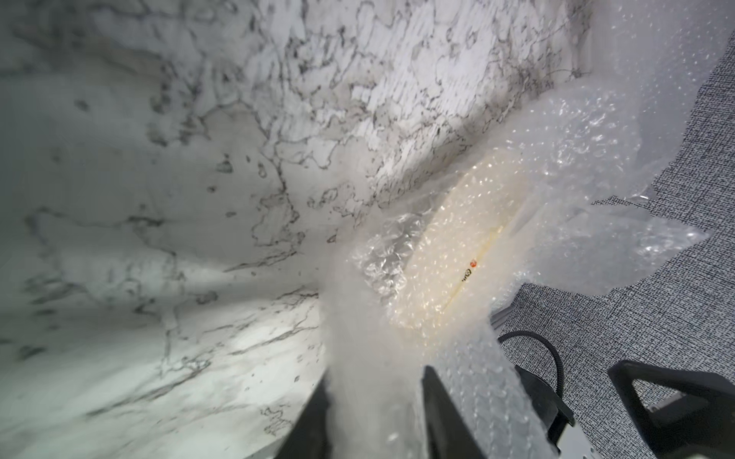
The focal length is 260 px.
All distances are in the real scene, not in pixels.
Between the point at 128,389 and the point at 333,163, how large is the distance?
10.0 centimetres

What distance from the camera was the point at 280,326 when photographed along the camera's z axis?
0.393 ft

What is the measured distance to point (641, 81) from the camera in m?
0.283

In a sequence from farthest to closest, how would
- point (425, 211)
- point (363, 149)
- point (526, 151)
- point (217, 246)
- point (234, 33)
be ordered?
1. point (526, 151)
2. point (425, 211)
3. point (363, 149)
4. point (217, 246)
5. point (234, 33)

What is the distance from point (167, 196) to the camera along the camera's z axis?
69 mm

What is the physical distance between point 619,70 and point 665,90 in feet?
0.299

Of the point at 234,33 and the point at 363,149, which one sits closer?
the point at 234,33

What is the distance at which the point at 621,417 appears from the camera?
1.779 feet

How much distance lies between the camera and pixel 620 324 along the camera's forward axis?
556mm

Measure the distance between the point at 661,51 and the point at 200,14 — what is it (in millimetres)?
432

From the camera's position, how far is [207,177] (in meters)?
0.073

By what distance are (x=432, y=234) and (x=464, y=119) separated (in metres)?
0.066

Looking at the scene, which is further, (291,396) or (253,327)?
(291,396)

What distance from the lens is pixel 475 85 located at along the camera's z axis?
0.466 feet

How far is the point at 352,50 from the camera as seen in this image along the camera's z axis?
0.086 m

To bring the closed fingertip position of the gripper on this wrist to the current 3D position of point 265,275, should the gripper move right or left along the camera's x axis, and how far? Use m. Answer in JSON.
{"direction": "left", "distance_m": 0.044}

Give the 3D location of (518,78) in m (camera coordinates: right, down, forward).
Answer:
(0.095, -0.097, 0.171)

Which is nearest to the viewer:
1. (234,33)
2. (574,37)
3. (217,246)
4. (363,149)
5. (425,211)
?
(234,33)

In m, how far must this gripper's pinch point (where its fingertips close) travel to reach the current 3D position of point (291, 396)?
0.084

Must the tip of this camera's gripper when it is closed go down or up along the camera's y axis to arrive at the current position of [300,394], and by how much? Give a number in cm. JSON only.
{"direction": "down", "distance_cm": 4.1}

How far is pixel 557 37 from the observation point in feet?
0.601

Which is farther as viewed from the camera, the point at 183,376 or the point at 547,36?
the point at 547,36

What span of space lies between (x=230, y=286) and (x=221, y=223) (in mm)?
24

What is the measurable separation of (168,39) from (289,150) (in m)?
0.037

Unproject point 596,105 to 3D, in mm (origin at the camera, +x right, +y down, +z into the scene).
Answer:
(147, -81, 170)

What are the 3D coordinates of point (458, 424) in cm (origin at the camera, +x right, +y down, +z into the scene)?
(2.1, 4.4, 6.4)

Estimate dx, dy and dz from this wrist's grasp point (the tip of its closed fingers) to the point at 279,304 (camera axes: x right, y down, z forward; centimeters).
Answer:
(-4.3, -2.1, 1.8)
